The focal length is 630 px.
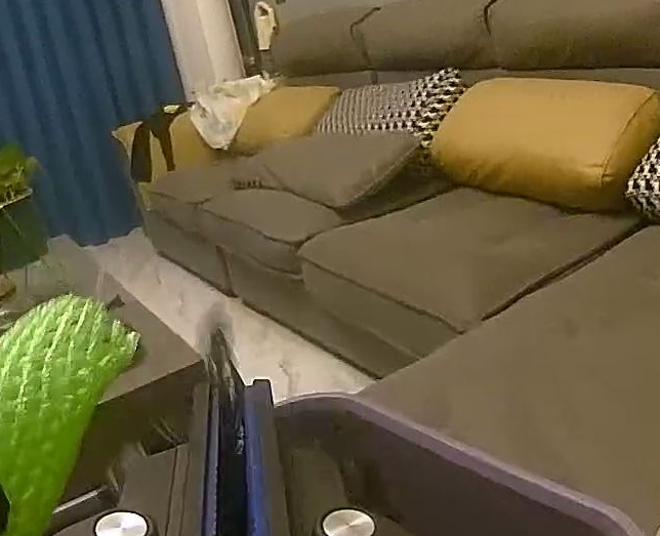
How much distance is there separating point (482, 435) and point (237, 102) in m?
2.099

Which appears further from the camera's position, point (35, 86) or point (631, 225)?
point (35, 86)

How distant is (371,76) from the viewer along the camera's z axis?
2.330 meters

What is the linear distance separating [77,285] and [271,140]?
110.5 cm

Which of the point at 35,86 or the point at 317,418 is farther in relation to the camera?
the point at 35,86

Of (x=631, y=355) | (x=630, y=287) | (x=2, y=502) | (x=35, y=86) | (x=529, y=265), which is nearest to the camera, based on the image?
(x=2, y=502)

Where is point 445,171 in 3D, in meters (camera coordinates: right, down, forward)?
(0.322, -0.262, 1.722)

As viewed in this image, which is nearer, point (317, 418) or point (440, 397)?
point (317, 418)

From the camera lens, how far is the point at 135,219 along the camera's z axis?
3.361m

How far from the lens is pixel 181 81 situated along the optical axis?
10.959ft

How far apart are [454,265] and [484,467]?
3.274 feet

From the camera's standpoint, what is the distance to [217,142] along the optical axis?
2543mm

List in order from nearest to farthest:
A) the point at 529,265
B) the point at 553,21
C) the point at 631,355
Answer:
the point at 631,355, the point at 529,265, the point at 553,21

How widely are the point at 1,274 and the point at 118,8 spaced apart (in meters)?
2.351

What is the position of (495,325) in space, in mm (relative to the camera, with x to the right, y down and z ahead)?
(263, 90, 978)

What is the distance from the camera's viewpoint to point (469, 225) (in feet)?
4.597

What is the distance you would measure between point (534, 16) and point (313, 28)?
120.5cm

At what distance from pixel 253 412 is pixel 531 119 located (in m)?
1.491

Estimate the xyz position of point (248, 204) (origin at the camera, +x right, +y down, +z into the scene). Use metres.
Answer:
(-0.245, -0.192, 1.905)

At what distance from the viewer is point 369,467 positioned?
31.9 centimetres

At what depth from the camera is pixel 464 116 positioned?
1.648 metres

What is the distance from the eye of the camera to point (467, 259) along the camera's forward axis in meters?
1.245

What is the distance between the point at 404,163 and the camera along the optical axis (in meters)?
1.716
